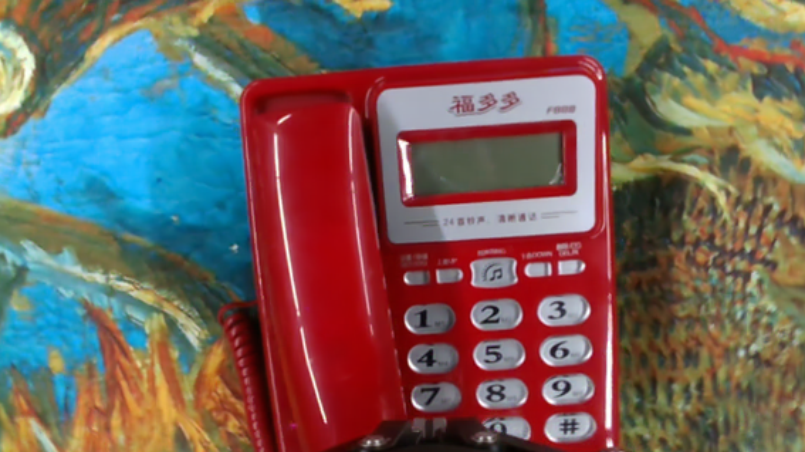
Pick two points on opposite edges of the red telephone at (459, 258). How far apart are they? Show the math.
Actual size ≈ 15.8 cm
Edges: (254, 266), (612, 253)
Size in pixels = √((612 - 254)² + (266 - 253)²) = 358 px
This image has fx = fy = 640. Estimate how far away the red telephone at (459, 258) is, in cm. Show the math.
Depth = focal length · actual size / size in pixels = 640 · 15.8 / 358 = 28.2 cm
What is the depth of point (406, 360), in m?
0.294
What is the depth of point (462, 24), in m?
0.337
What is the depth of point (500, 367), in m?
0.291
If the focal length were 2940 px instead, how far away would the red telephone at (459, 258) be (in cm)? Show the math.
Depth = focal length · actual size / size in pixels = 2940 · 15.8 / 358 = 129.8 cm
